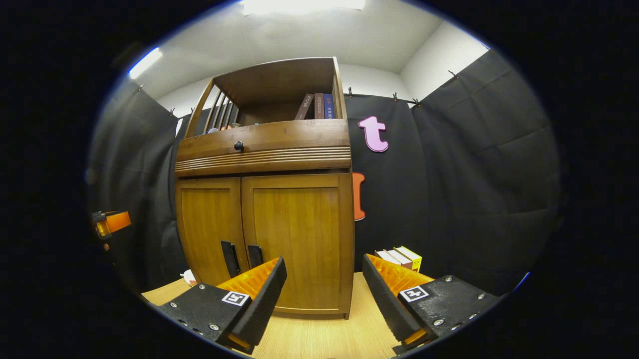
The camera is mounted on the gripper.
sensor-to-spot at (440, 144) distance: 35.6 in.
the spot at (395, 287) observed depth: 3.2 in.
distance between the spot at (395, 287) and the spot at (391, 254): 23.2 in.
camera range to the spot at (362, 142): 42.7 in.
the spot at (324, 94) depth estimate: 28.1 in.
depth of the spot at (254, 169): 15.7 in.
Euclidean distance the spot at (324, 94) to the spot at (254, 169): 24.0 in.
far object the spot at (201, 195) vs the spot at (391, 254): The spot at (391, 254).
